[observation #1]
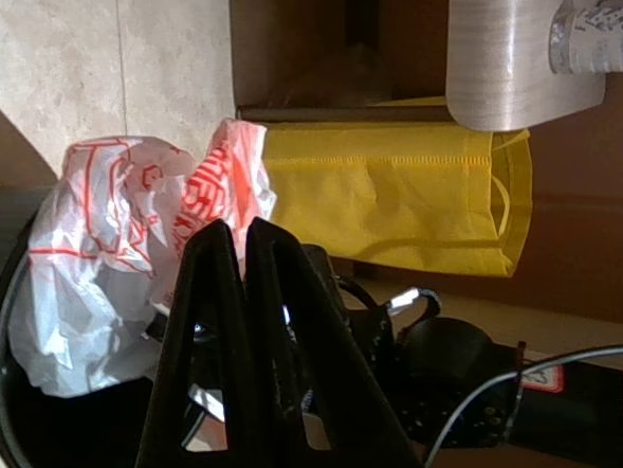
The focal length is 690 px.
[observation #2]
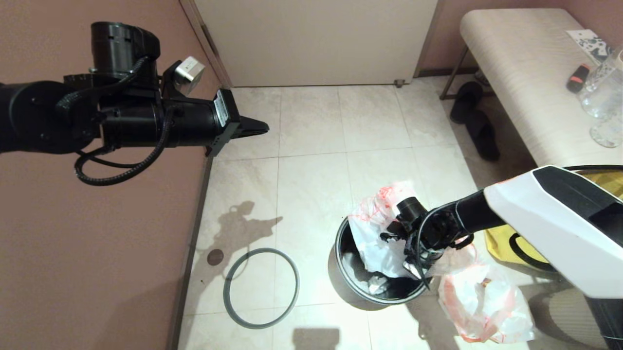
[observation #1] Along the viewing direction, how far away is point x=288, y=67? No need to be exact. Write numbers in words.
one hundred eight centimetres

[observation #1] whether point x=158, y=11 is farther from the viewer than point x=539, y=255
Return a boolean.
false

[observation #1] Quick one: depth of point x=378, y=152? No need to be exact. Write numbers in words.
eighty-four centimetres

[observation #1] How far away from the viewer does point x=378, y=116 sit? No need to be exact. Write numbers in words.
eighty-six centimetres

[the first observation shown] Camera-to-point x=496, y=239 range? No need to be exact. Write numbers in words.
eighty-four centimetres

